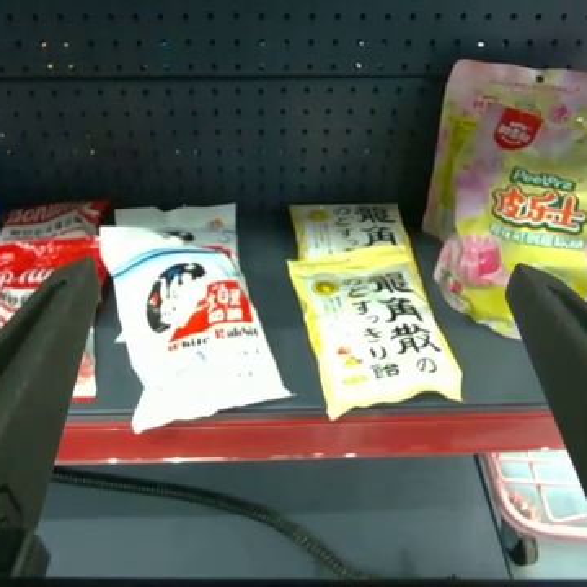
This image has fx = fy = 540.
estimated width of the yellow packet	12 cm
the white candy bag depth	46 cm
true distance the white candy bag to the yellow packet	16 cm
